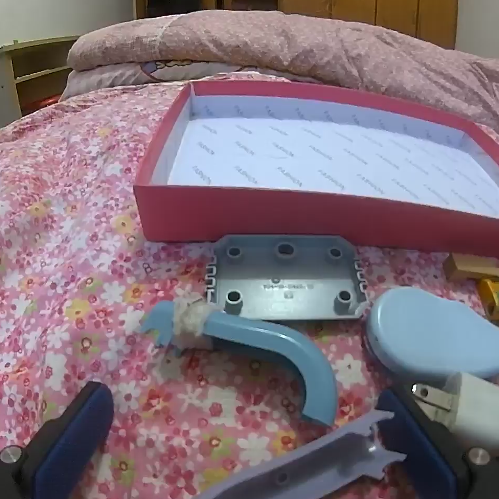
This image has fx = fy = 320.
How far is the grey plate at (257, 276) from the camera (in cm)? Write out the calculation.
Physical size ≈ 6.8 cm
Edges: (205, 277), (363, 277)
Apparent size = 363 − 205 = 158 px
Depth = focal length × physical size ÷ apparent size = 320 × 6.8 ÷ 158 = 13.8 cm
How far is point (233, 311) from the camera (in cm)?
12.7
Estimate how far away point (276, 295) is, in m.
0.131
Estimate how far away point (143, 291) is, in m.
0.136
